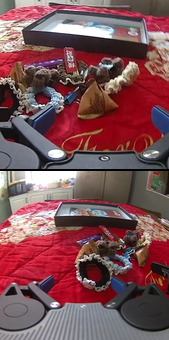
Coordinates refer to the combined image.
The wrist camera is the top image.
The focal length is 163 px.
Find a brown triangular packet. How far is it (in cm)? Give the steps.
Position in the image: (95, 102)
Edges: (79, 117), (106, 92)
Size in the image = √((106 − 79)² + (117 − 92)²) = 37 px
True size ≈ 5.0 cm
Distance from the camera = focal length × true size ÷ size in the image = 163 × 5.0 ÷ 37 = 22.0 cm
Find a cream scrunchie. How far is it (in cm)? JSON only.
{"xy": [123, 77], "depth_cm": 23.4}
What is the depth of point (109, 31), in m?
0.479
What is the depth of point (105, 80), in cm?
26.3
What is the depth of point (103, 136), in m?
0.186
